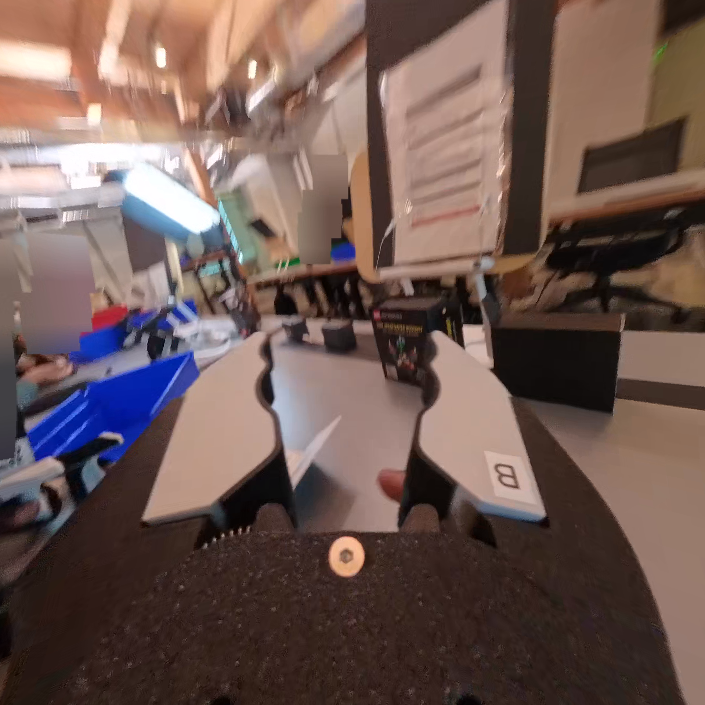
<question>How much distance separates the camera from the surface at <49, 94>?
a) 19.1 ft
b) 11.7 ft</question>
<answer>b</answer>
<question>Guess how far the surface at <47, 42> is from the lens.
a) 2.8 ft
b) 1.5 ft
c) 5.2 ft
d) 9.9 ft</question>
<answer>d</answer>
<question>For this image, determine the depth of the surface at <268, 466>. Measure in feet.</question>
<answer>0.2 ft</answer>
